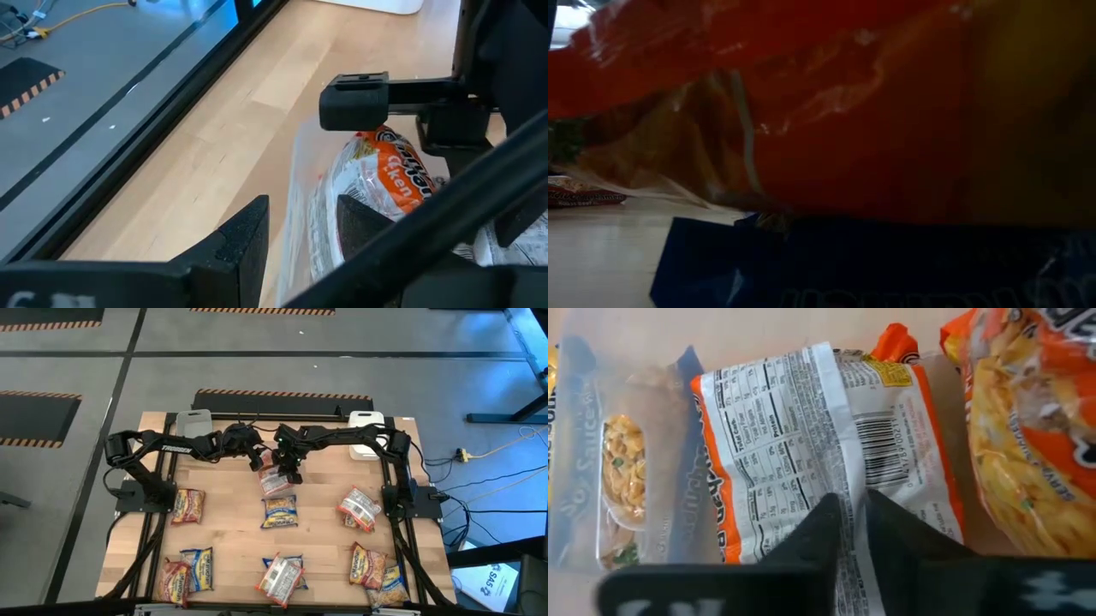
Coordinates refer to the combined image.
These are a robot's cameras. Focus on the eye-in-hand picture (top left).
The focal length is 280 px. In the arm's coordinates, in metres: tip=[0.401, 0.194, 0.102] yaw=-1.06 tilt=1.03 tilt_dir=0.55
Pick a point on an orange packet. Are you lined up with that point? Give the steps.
Orange packet: pixel (389, 171)
Where the gripper would land if it went straight down: (302, 281)
Gap right in the image ≈ 0.043 m
Gap up in the image ≈ 0.024 m
Image right, in the arm's axes = (cos(yaw), sin(yaw)) = (cos(-1.06), sin(-1.06)) = (0.489, -0.872)
Image up, in the arm's axes = (-sin(yaw), cos(yaw)) = (0.872, 0.489)
Move = gap right × image right + gap up × image up = 0.043 × (0.489, -0.872) + 0.024 × (0.872, 0.489) = (0.042, -0.026) m
New position = tip + move = (0.401, 0.194) + (0.042, -0.026) = (0.443, 0.168) m
Length of the move = √(0.042² + (-0.026)²) = 0.049 m
Lined up (within 0.02 m)? 0.049 ≥ 0.02, so no
